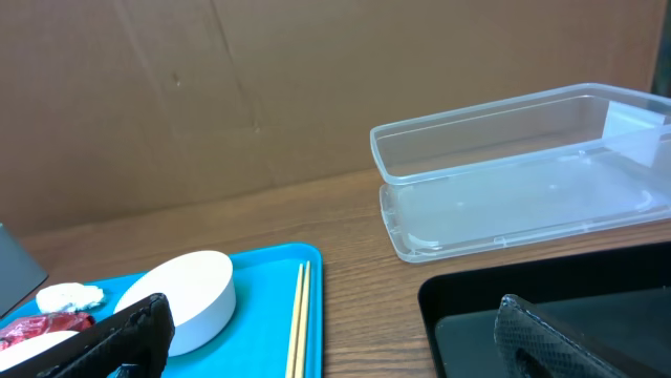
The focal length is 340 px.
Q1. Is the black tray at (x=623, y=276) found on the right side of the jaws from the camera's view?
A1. yes

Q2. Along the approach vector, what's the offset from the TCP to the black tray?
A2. 15.6 cm

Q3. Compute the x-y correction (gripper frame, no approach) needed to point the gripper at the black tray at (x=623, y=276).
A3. right 24.3 cm and down 11.4 cm

